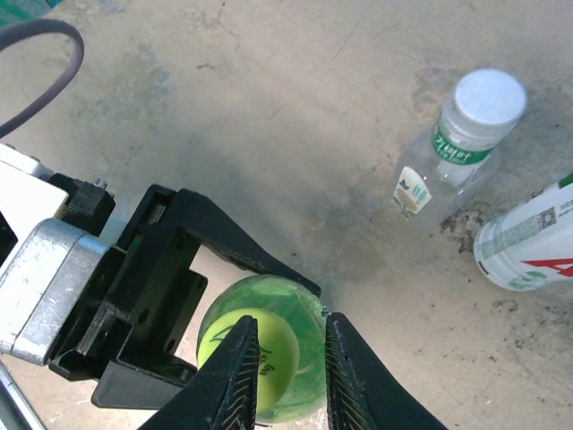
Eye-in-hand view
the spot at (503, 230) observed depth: 26.6cm
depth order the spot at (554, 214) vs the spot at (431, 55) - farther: The spot at (431, 55)
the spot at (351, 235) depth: 34.1cm
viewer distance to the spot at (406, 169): 27.0cm
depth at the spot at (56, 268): 10.8cm
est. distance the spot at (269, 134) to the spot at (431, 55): 20.8cm
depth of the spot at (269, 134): 38.7cm
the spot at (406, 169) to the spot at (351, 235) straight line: 9.4cm
